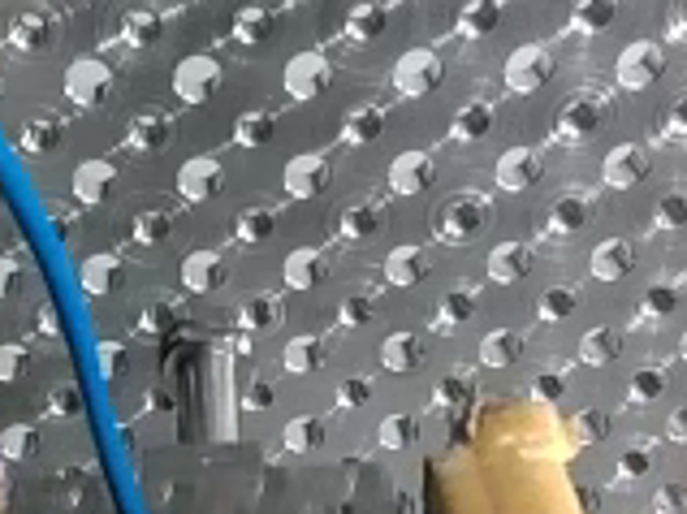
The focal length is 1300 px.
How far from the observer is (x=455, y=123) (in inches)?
9.67

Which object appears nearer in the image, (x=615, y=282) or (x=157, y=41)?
(x=157, y=41)

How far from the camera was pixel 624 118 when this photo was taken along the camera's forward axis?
0.813ft

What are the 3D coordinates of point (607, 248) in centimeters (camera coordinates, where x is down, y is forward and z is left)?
(-0.2, 26.4, -5.1)

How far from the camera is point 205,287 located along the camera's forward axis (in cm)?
25.5

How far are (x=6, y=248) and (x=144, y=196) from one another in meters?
0.03

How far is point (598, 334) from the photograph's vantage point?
0.27 metres

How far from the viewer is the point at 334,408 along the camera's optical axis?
0.889ft

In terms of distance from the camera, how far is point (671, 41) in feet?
0.79

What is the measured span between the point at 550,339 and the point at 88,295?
0.306ft

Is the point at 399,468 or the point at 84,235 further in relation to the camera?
the point at 399,468

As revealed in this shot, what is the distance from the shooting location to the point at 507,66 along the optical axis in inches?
9.46

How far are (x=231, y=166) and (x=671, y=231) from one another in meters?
0.09

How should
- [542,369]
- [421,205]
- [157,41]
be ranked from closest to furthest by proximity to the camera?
1. [157,41]
2. [421,205]
3. [542,369]

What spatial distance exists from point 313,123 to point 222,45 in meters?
0.02

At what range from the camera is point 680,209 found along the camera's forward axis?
0.26m

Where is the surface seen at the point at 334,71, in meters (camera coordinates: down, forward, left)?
(-0.034, 0.236, 0.002)

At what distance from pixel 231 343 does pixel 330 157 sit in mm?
43

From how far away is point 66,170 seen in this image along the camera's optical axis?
0.786 feet

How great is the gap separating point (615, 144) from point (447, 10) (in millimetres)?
43

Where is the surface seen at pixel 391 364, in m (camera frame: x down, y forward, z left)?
(0.022, 0.269, -0.010)

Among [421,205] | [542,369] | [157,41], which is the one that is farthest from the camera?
[542,369]

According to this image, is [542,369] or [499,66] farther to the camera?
[542,369]
